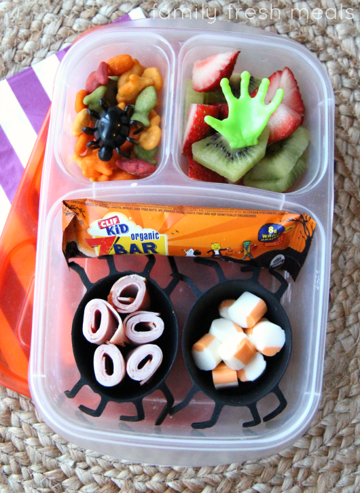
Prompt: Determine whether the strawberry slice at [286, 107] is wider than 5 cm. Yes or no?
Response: no

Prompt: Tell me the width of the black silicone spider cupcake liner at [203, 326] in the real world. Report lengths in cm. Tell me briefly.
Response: Around 5.9 cm, I'd say.

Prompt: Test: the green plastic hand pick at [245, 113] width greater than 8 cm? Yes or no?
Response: no

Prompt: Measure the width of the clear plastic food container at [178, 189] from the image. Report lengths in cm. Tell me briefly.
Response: That'd be about 16.3 cm.

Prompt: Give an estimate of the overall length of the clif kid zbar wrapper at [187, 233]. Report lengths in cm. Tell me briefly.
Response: Roughly 13.7 cm at its longest.

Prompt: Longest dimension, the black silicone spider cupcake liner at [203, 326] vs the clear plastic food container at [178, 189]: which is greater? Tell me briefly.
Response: bigger is the clear plastic food container

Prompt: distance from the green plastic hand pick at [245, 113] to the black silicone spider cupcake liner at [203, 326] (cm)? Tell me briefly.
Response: I'd say 12.1 cm.

